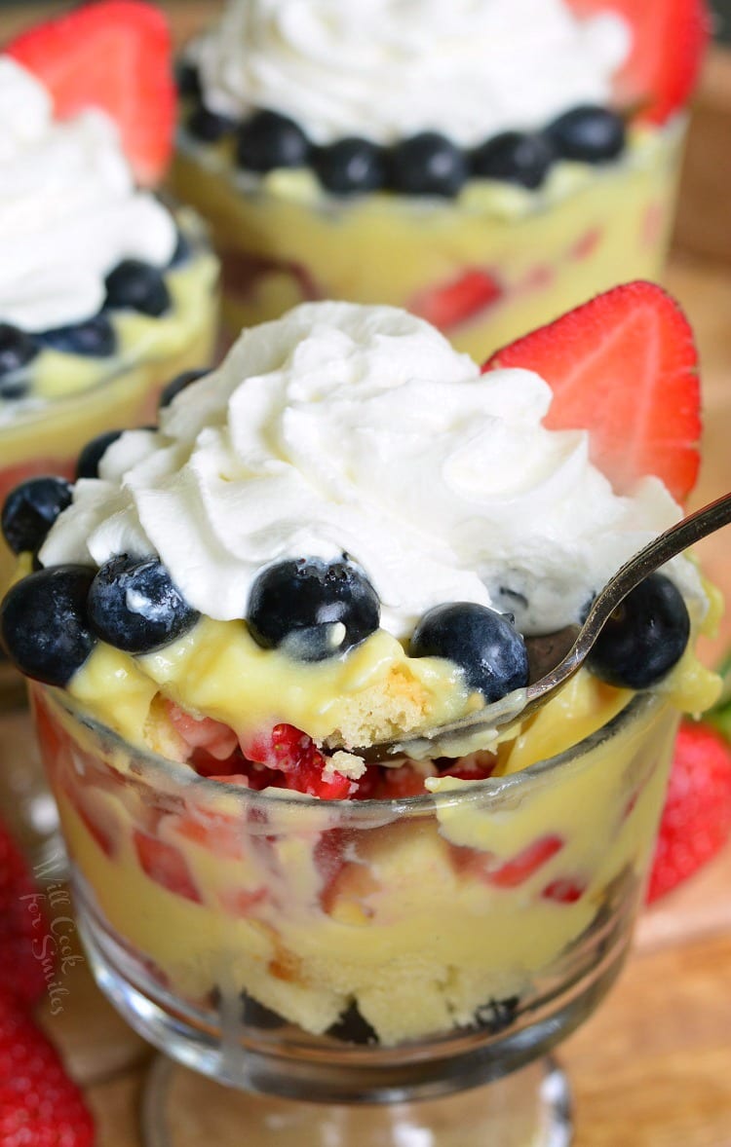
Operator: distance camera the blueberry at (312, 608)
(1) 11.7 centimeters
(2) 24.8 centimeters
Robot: (2) 24.8 centimeters
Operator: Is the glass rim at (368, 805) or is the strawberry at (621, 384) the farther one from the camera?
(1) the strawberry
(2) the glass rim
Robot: (1) the strawberry
